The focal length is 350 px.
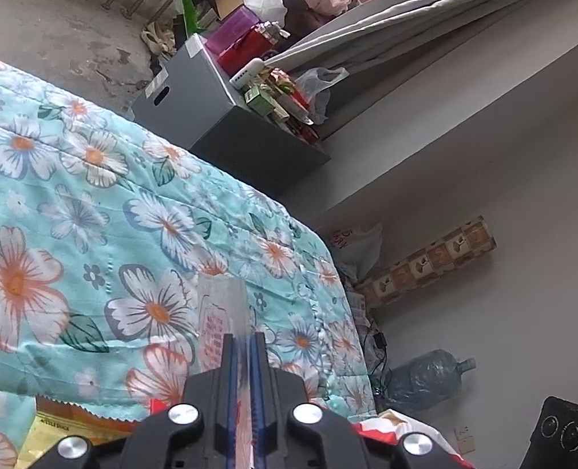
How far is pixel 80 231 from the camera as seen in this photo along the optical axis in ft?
0.664

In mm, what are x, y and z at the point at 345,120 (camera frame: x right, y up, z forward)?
(242, 470, 1402)

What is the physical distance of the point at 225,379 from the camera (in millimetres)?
90

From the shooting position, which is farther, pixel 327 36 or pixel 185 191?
pixel 327 36

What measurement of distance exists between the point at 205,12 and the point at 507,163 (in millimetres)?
1582

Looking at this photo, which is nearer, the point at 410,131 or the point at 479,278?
the point at 410,131

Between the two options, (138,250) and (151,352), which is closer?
(151,352)

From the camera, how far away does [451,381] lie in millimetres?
1366

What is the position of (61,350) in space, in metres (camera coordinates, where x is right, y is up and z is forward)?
(-0.120, -0.061, 0.151)

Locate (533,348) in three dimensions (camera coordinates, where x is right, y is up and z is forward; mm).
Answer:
(1237, -515, 1368)

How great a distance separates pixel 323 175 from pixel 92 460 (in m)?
1.409

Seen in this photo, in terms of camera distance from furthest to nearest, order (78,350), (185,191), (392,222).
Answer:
1. (392,222)
2. (185,191)
3. (78,350)

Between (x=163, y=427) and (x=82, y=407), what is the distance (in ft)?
0.384

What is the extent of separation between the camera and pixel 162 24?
1656 millimetres

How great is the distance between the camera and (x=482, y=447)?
4.580 ft

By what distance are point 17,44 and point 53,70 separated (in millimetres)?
194

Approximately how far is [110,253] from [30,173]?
0.081 m

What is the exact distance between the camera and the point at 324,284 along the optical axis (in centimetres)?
47.7

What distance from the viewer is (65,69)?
0.970 metres

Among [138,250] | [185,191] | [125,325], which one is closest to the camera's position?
[125,325]

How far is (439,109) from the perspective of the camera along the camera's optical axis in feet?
3.904

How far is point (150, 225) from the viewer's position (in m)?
0.249

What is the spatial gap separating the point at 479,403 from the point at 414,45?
1.659m
